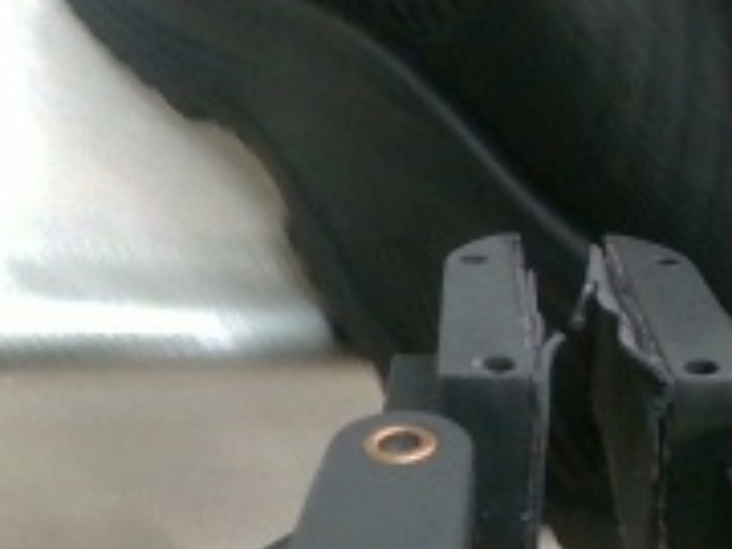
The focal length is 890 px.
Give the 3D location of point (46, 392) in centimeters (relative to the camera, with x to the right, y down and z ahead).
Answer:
(-12.1, 4.7, 36.3)

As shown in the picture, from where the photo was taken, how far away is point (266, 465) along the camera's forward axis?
38.0cm

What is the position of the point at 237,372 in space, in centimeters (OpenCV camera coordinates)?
(-5.6, 4.5, 41.4)

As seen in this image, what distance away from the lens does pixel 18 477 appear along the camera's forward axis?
12.99 inches

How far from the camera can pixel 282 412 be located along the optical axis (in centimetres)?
40.8

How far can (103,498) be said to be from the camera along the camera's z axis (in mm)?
338

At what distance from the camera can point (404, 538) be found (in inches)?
2.51

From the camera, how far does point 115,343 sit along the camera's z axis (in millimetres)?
395

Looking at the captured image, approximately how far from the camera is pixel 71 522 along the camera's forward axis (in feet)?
1.069

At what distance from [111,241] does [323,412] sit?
5.06 inches

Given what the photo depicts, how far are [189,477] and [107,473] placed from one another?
0.030m

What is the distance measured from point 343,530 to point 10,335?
33.9 cm

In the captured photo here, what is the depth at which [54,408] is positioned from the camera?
0.358m

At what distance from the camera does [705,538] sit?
0.083 metres

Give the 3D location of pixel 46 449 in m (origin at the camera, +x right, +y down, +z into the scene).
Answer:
(-0.116, 0.065, 0.343)
